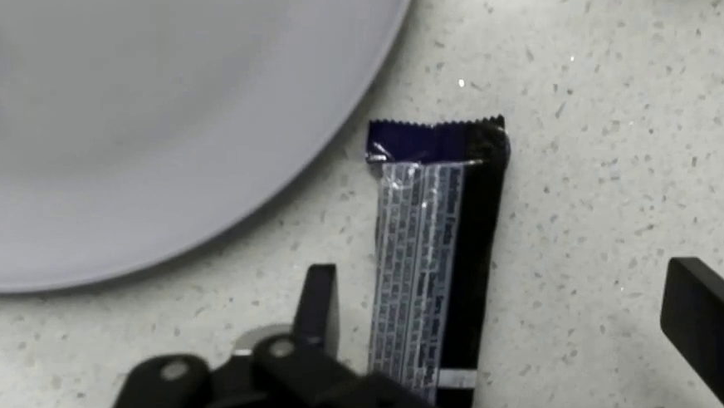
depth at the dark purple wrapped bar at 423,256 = 19.1 cm
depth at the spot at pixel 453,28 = 19.5 cm
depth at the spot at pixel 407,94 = 19.6 cm
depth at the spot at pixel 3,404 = 20.7 cm
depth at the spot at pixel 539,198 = 20.3 cm
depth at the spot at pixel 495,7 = 19.5 cm
